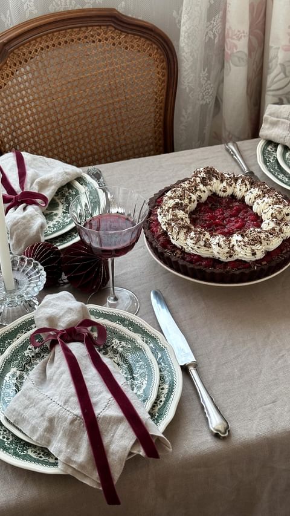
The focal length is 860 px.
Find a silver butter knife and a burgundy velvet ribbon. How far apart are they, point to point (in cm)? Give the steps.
Silver butter knife: at (188, 363), depth ≈ 110.8 cm
Burgundy velvet ribbon: at (86, 400), depth ≈ 99.9 cm
Difference in the image plane ≈ 12.8 cm
Depth difference = 110.8 − 99.9 = 10.9 cm
Distance = √(difference in the image plane² + depth difference²) = √(12.8² + 10.9²) = 16.8 cm
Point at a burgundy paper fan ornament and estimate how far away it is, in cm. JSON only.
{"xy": [84, 268], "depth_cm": 121.3}
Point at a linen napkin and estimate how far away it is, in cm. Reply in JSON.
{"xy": [63, 408], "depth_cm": 100.0}
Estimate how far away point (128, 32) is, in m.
1.651
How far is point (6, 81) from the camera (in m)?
1.606
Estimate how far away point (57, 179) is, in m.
1.373
